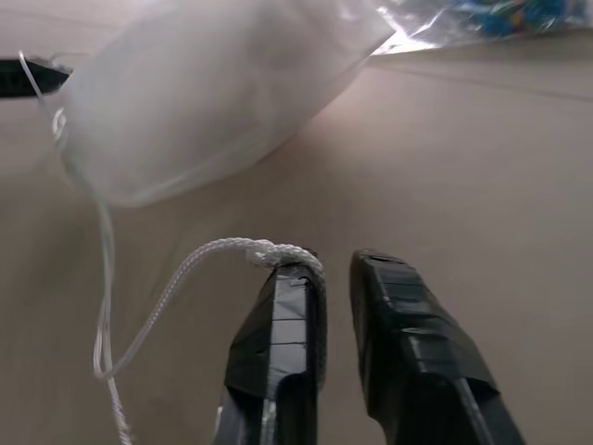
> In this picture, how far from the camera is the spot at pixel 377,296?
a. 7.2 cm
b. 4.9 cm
a. 7.2 cm
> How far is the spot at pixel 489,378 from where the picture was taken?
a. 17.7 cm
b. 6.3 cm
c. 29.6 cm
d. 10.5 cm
b. 6.3 cm
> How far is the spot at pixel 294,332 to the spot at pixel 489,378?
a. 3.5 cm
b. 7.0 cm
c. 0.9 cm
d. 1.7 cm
a. 3.5 cm
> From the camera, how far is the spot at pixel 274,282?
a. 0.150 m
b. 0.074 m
b. 0.074 m
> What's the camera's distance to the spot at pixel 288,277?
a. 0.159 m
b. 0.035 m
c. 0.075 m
c. 0.075 m
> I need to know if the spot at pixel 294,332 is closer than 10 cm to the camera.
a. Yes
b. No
a. Yes
